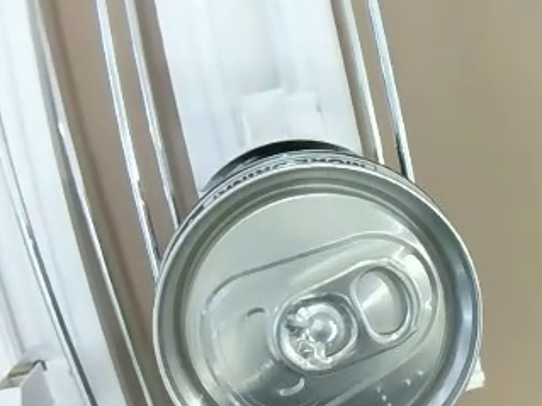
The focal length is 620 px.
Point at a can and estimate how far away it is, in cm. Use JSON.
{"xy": [316, 311], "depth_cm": 10.2}
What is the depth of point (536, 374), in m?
0.268
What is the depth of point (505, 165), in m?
0.247
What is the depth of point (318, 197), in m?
0.101
